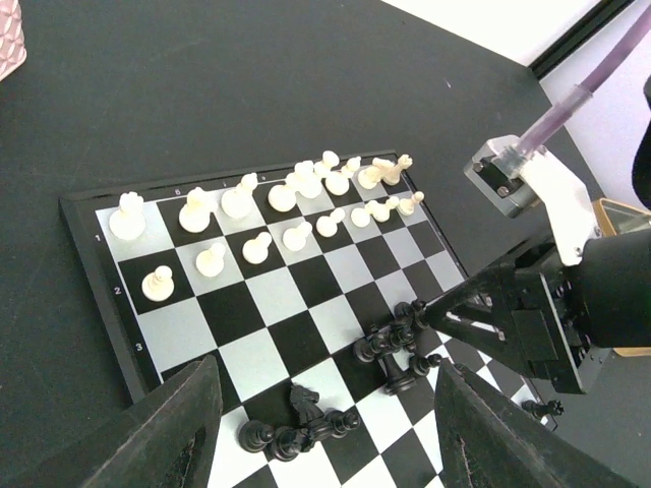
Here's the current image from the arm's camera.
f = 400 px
- Checking: how far is the surface at x=478, y=332 from my camera right now? A rough figure will do. Don't use digits.
- Two hundred forty-three millimetres.
- What depth does the camera see the surface at x=303, y=233 at? A rough figure will do. Don't use digits.
- Two hundred sixty-four millimetres.
- Please tell me whether the surface at x=539, y=279 or the surface at x=629, y=174 is farther from the camera.
- The surface at x=629, y=174.
- the depth at the surface at x=405, y=321? A rough figure will do. Don't use digits.
- Two hundred seventy-eight millimetres.
